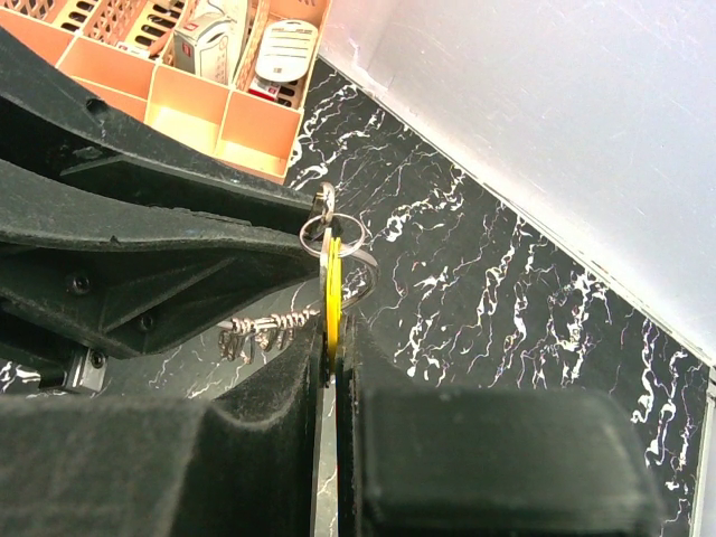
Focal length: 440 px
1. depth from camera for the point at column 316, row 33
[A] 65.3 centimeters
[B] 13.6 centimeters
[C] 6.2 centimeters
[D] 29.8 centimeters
[A] 65.3 centimeters
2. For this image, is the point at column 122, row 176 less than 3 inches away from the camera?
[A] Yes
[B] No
[B] No
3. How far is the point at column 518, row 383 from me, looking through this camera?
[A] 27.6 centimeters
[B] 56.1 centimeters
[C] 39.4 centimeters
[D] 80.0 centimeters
[B] 56.1 centimeters
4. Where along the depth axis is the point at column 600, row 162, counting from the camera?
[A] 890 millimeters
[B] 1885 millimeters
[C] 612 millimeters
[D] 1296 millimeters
[C] 612 millimeters
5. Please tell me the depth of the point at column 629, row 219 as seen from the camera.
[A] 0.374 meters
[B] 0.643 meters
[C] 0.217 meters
[B] 0.643 meters
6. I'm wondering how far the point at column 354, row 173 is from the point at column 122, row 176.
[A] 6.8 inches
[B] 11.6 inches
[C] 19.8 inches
[C] 19.8 inches
